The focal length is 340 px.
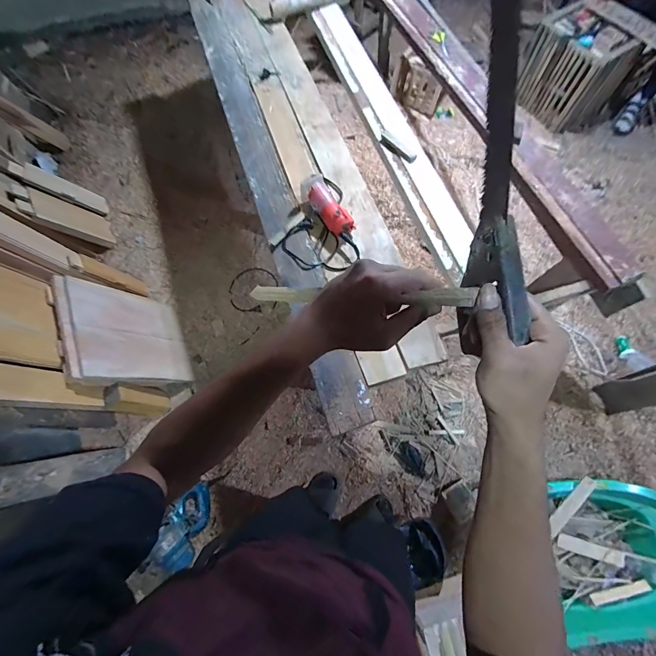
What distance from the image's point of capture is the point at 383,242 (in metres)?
1.113

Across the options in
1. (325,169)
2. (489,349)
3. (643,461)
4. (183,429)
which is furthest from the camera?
(643,461)

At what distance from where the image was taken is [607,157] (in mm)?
2057

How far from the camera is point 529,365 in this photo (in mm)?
271

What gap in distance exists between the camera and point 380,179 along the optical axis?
5.724 ft

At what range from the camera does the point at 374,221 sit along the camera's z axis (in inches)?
45.55

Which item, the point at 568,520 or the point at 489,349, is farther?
the point at 568,520

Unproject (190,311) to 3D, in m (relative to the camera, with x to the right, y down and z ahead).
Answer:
(-0.674, -0.082, 1.674)

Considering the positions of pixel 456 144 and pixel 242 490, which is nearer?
pixel 242 490

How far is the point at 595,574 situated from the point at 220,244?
2088 millimetres

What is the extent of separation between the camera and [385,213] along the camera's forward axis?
1.622 m

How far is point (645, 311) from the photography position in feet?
5.409

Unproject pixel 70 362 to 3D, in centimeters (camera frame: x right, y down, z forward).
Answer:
(-80.9, 11.0, 107.5)

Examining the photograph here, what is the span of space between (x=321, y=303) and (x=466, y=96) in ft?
4.779

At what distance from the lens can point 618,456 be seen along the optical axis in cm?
135.8

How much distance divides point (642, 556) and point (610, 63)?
228.8cm

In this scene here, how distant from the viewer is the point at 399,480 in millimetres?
1336

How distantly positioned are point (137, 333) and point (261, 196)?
0.732 meters

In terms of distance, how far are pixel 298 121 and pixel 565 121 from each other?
175.1 cm

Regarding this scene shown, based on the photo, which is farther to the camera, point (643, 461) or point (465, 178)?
point (465, 178)

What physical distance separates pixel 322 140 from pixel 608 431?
1.601 meters

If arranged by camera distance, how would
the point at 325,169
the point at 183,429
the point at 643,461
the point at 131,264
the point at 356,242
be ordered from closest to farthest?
the point at 183,429 < the point at 356,242 < the point at 325,169 < the point at 643,461 < the point at 131,264

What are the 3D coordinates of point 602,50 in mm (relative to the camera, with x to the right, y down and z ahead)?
(1419, -1437, 1769)
